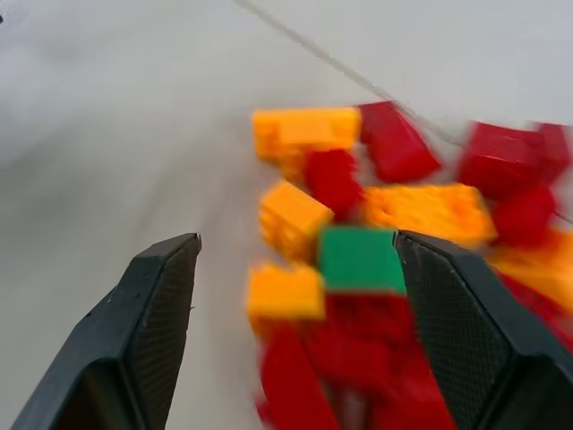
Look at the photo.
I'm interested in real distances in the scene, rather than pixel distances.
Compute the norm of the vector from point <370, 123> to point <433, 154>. about 4.1 centimeters
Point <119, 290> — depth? about 6.8 centimeters
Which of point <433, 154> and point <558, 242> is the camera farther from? point <433, 154>
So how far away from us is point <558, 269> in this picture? about 14.2 centimeters
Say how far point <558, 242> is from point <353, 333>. about 10.0 centimeters
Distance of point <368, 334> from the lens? about 13.0 centimeters
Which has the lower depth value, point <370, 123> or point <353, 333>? point <353, 333>
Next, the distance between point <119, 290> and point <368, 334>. about 9.4 centimeters
